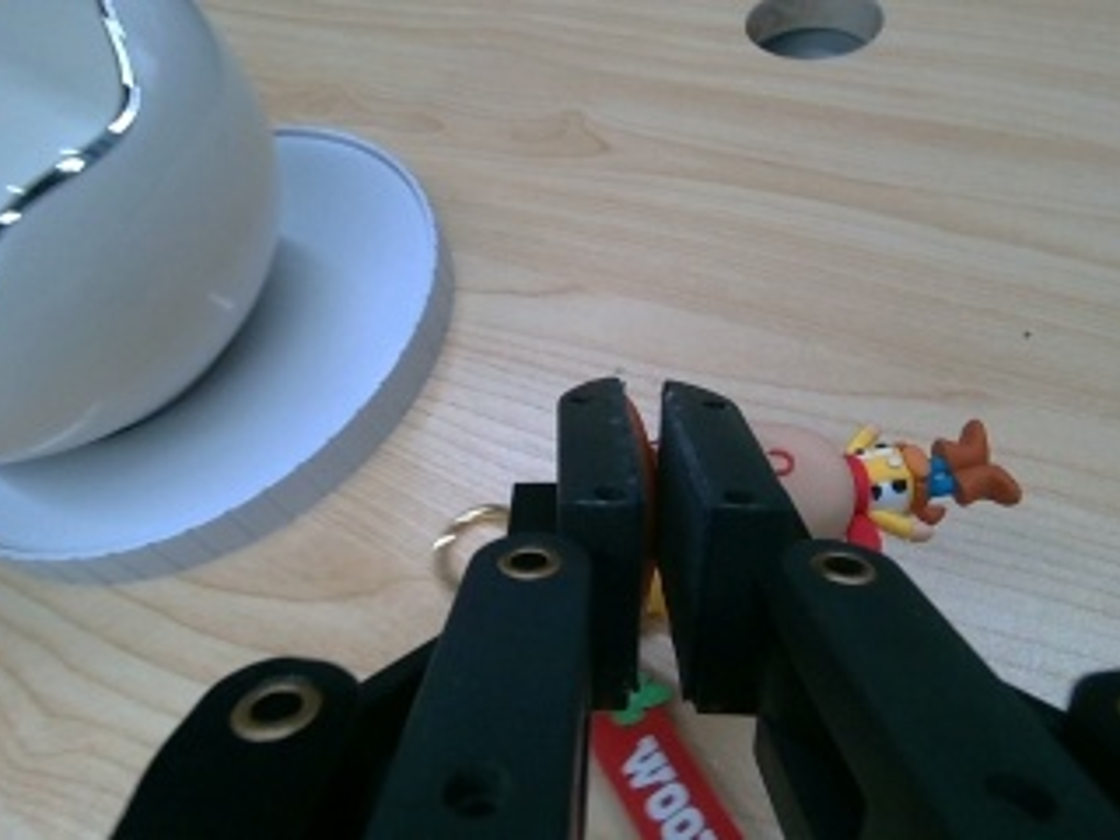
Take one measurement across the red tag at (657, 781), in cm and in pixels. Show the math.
Physical span: about 1.5 cm
Endpoints: (624, 802), (693, 760)
Span in pixels = sqrt((693 - 624)^2 + (802 - 760)^2) = 81 px
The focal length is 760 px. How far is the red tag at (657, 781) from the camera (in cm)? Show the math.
Distance = focal length * physical span / span in pixels = 760 * 1.5 / 81 = 14.1 cm
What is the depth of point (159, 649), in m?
0.183
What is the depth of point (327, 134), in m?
0.267
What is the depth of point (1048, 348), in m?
0.192
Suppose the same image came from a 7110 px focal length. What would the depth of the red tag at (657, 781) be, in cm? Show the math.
Distance = focal length * physical span / span in pixels = 7110 * 1.5 / 81 = 131.7 cm
